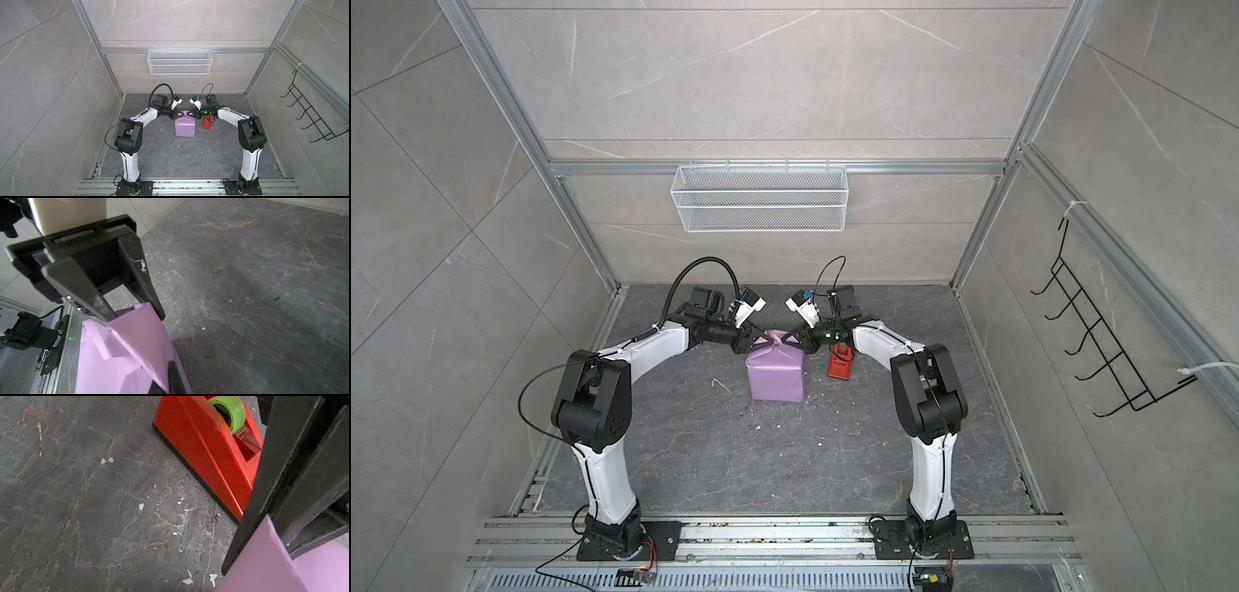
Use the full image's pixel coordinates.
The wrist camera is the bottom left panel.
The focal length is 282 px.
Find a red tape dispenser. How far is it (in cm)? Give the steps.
Location: (207, 441)
Opposite edges: (187, 463), (249, 410)
Size in pixels = √((249 − 187)² + (463 − 410)²) = 82 px
True size ≈ 7.8 cm
Depth = focal length × true size ÷ size in pixels = 282 × 7.8 ÷ 82 = 26.8 cm
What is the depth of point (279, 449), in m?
0.112
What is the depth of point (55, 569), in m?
0.205
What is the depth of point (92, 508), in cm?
23.8
